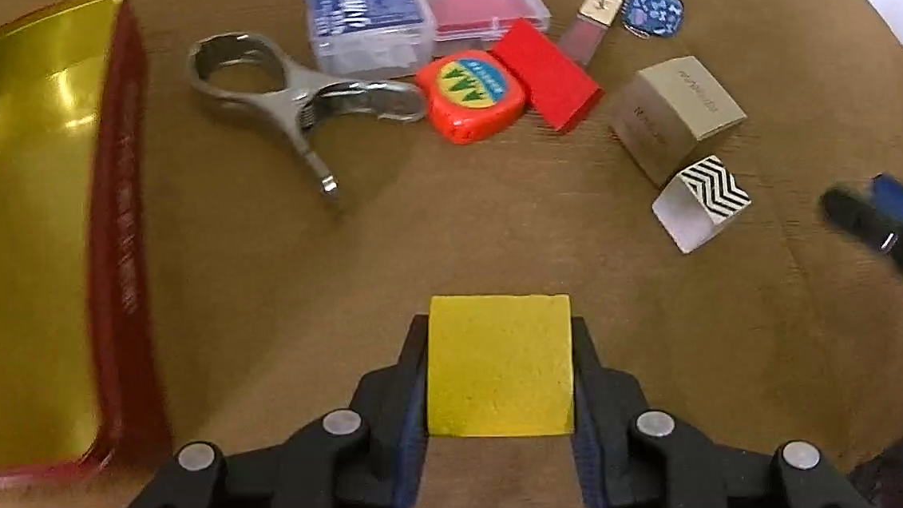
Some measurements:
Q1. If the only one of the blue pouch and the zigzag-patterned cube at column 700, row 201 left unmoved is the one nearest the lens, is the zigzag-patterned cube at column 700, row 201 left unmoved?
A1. Yes

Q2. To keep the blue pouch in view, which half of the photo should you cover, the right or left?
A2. Left

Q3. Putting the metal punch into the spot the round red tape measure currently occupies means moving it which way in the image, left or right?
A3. Right

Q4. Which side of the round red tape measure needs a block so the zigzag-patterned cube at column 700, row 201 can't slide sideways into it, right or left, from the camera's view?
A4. Right

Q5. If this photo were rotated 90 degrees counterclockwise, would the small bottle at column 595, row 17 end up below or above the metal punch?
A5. Above

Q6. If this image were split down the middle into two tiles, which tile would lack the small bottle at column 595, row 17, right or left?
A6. Left

